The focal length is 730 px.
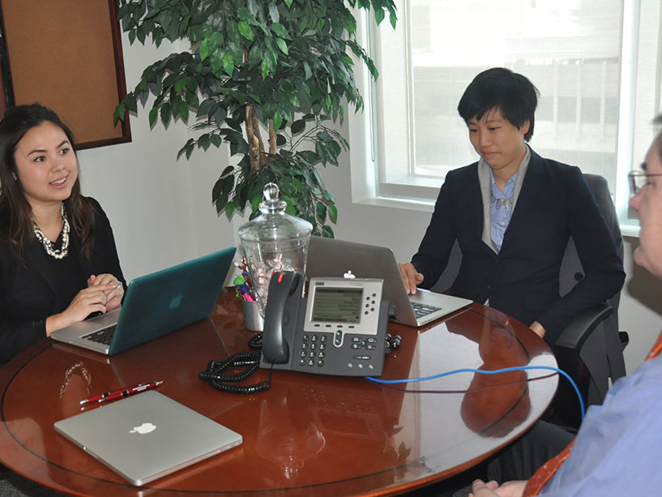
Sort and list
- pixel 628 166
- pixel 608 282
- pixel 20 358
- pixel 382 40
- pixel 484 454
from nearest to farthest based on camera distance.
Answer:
1. pixel 484 454
2. pixel 20 358
3. pixel 608 282
4. pixel 628 166
5. pixel 382 40

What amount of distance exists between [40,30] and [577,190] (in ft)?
7.81

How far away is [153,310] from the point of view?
6.19ft

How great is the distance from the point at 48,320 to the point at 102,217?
616mm

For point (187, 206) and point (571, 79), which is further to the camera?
point (187, 206)

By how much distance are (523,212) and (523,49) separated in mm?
1003

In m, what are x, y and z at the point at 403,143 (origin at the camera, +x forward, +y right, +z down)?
(3.69, 0.37, -0.53)

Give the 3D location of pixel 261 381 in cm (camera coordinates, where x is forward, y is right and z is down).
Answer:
(167, -16, 30)

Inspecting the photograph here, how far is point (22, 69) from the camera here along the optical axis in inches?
126

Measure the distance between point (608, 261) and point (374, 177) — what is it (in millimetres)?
1742

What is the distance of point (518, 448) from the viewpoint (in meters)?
1.82

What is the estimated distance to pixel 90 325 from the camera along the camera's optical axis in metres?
2.11

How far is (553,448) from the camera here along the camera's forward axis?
1.74 metres

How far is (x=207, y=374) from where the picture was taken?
167 centimetres

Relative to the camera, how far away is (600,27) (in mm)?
2863

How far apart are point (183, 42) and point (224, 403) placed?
8.75 feet

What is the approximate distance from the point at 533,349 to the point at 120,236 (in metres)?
2.55

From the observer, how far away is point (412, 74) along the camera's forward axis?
3.53m

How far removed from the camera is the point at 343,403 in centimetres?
154

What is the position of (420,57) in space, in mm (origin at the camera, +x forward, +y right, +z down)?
(3481, 426, -914)

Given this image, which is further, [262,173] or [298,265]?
[262,173]

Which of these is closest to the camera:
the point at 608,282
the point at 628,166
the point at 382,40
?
the point at 608,282

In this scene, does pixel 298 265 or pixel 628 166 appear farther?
pixel 628 166
